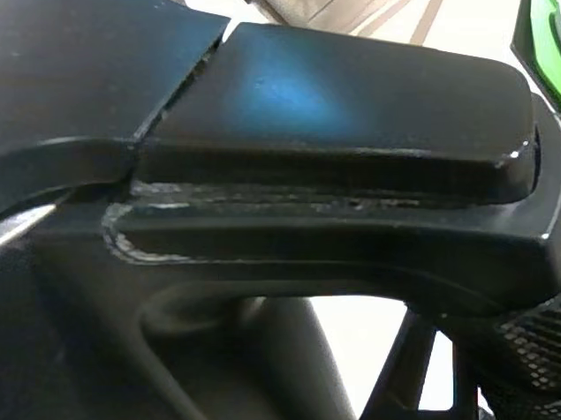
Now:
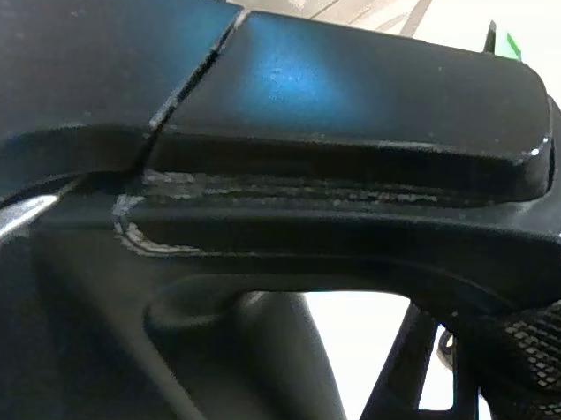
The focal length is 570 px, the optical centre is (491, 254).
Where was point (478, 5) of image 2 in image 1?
out of view
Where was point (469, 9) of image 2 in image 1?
out of view
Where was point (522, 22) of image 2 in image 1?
out of view
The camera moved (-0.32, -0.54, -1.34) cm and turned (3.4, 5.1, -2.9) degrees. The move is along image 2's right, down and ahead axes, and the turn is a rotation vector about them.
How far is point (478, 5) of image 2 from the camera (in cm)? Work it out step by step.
Same point in image 1: out of view, so can't triangulate
Estimated depth ≈ 114.9 cm
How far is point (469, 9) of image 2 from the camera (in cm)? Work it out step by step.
Same point in image 1: out of view, so can't triangulate
Estimated depth ≈ 109.9 cm
